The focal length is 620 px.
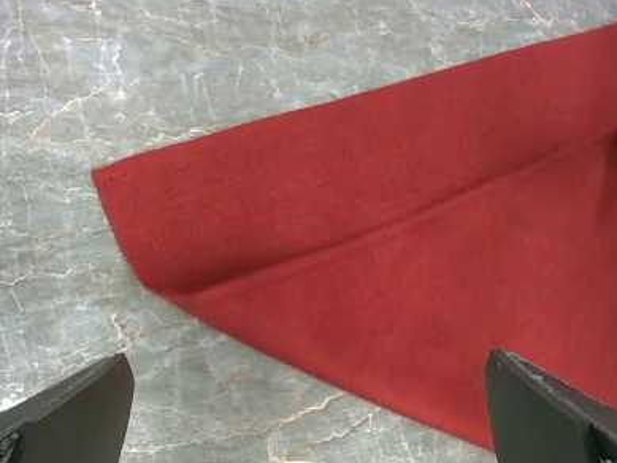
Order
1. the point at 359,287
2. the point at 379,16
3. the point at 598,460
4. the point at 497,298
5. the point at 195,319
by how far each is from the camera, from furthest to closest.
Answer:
the point at 379,16 → the point at 497,298 → the point at 359,287 → the point at 195,319 → the point at 598,460

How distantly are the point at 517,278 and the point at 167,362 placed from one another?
0.258m

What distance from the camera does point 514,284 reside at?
1.483 feet

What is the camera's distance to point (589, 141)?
0.510m

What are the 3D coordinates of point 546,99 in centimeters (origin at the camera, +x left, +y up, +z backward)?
(-19.0, 10.5, -50.6)

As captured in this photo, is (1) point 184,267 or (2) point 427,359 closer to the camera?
(1) point 184,267

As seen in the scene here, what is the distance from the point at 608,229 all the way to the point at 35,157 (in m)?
0.421

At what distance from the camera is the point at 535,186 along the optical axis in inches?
18.92

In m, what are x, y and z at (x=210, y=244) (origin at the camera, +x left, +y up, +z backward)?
(0.061, -0.009, -0.389)

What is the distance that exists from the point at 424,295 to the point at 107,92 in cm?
24.4

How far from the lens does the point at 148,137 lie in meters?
0.393

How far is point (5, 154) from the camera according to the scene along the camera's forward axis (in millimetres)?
363

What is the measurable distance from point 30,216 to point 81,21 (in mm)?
128

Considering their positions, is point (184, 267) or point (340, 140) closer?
point (184, 267)

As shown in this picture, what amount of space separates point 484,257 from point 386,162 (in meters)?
0.099

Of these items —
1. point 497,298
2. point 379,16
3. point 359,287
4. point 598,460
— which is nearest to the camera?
point 598,460

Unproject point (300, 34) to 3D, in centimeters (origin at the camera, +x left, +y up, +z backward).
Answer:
(0.5, 13.7, -44.8)

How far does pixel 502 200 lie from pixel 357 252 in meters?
0.127

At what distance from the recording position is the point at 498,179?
1.543ft

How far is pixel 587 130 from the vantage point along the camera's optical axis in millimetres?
513

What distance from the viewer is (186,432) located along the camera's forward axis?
357mm

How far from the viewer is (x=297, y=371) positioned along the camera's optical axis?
388mm

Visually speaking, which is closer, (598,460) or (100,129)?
(598,460)
